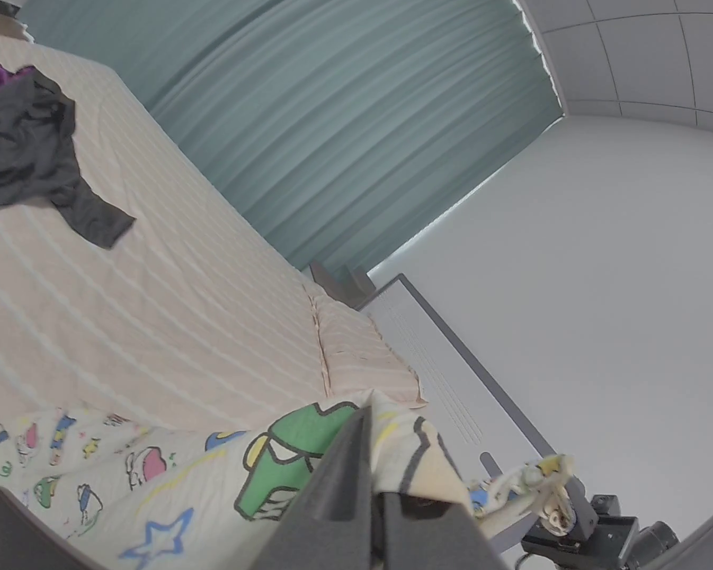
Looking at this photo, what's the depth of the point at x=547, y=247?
114.1 centimeters

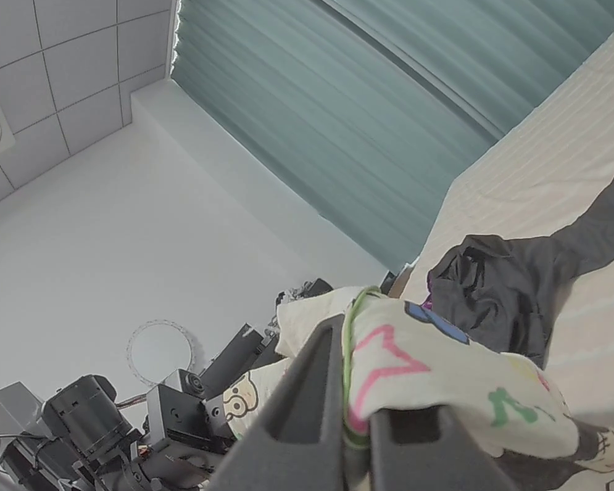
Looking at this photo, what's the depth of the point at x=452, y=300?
55.1 centimeters

